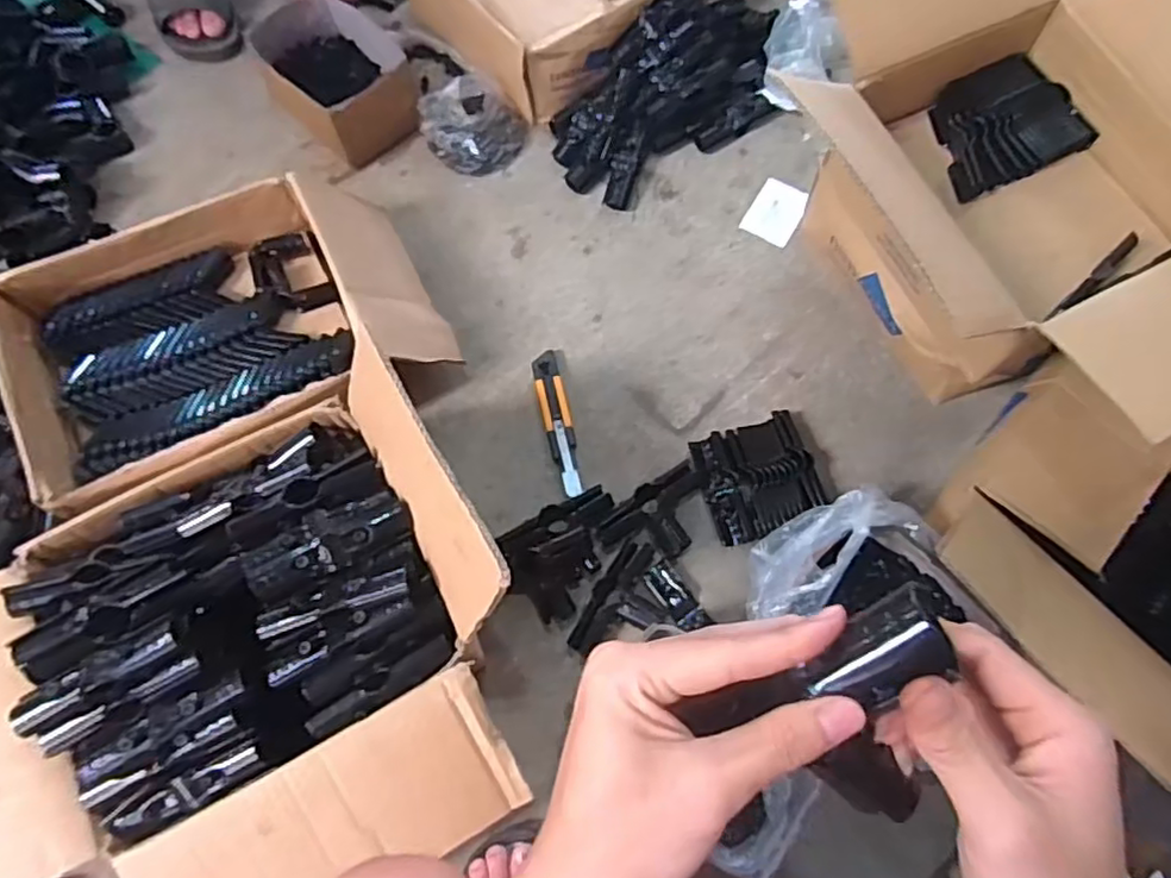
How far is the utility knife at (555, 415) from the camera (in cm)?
89.0
